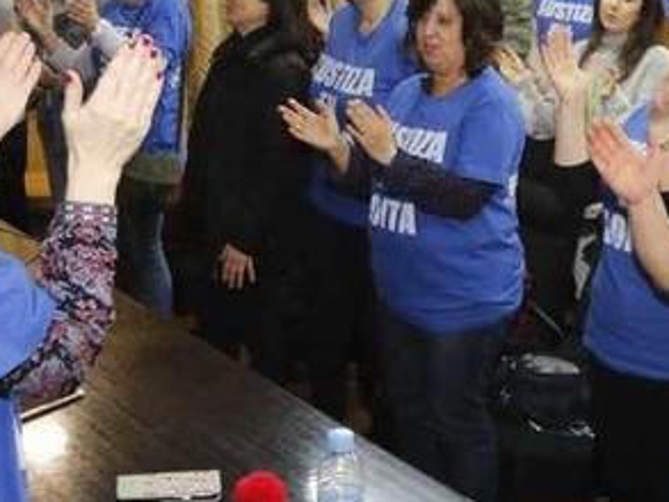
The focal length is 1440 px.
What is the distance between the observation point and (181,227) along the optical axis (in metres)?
5.01

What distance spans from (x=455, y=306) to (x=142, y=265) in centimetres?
150

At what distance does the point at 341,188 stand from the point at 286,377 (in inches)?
38.7

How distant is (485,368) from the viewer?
3.44 m

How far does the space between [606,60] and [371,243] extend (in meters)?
1.01

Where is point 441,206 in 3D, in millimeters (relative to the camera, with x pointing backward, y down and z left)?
(-3209, -100, -240)

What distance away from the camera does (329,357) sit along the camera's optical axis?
13.2 ft

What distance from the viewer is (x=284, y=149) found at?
397 cm

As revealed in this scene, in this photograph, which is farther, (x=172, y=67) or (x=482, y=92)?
(x=172, y=67)

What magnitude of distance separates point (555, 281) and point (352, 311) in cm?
80

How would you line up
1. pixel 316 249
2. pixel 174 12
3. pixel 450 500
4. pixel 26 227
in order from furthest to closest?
pixel 26 227, pixel 174 12, pixel 316 249, pixel 450 500

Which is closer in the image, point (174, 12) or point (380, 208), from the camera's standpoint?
point (380, 208)

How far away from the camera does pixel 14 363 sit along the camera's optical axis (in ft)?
4.87

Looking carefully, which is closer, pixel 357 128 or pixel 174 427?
pixel 174 427

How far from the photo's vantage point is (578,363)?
410 centimetres

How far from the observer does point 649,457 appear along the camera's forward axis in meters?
3.04

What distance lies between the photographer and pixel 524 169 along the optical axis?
4718 millimetres

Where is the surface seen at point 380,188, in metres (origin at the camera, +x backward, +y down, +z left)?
(-3.37, -0.15, -0.11)

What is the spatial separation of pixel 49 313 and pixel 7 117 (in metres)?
0.30

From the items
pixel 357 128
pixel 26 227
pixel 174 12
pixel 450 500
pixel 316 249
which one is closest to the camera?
pixel 450 500

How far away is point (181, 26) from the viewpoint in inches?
189

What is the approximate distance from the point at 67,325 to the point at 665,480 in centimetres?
182

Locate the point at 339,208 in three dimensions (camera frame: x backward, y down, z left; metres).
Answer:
(-3.92, -0.12, -0.01)
